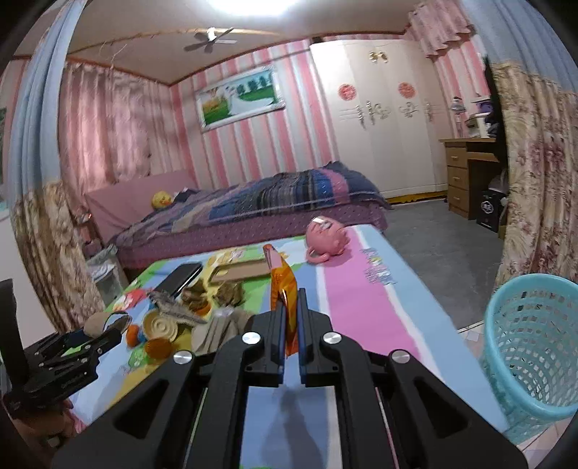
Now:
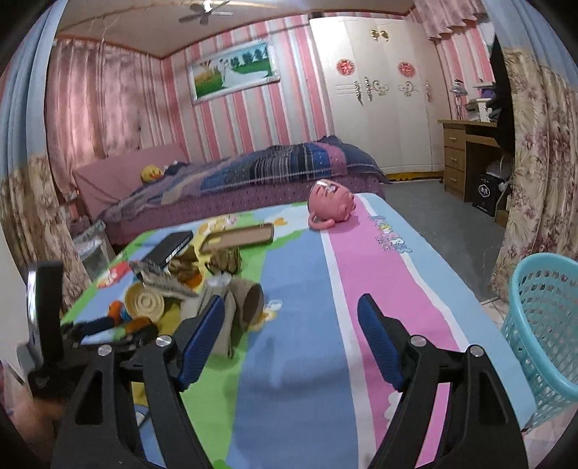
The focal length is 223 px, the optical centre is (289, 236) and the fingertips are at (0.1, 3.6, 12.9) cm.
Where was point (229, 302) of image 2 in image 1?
[231, 330]
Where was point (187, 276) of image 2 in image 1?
[197, 306]
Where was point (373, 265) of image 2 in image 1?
[359, 297]
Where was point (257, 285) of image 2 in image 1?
[253, 316]
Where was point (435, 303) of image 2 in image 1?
[410, 330]
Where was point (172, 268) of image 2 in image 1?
[184, 298]
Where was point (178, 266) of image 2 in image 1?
[190, 297]
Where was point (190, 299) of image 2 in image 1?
[199, 325]
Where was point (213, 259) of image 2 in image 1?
[220, 292]
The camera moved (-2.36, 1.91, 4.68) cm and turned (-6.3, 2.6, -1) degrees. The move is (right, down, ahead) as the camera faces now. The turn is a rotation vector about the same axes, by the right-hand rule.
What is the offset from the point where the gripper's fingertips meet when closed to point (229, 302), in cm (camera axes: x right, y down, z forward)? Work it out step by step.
In image 1: (231, 330)
Lens distortion: small
Corrected for the turn = (231, 330) rotated by (6.3, -2.6, 1) degrees = (221, 302)
Parallax in x = 221 - 229 = -8 px, too small to triangulate
Depth: about 20.5 cm
Right of the camera: about -5.9 cm
Down from the camera: about 6.5 cm
From the fingertips = (right, down, depth) - fingertips = (-5.9, 6.5, 20.5) - (0.1, 3.6, 12.9) = (-6.0, 2.9, 7.6) cm
If I closed now, would that point be between the fingertips? no
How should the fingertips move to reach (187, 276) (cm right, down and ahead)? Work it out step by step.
In image 1: (197, 306)
Lens distortion: too large to triangulate
Depth: about 31.7 cm
Right of the camera: about -16.0 cm
Down from the camera: about 6.3 cm
From the fingertips = (right, down, depth) - fingertips = (-16.0, 6.3, 31.7) - (0.1, 3.6, 12.9) = (-16.1, 2.7, 18.8) cm
If I closed now, would that point be between the fingertips? no
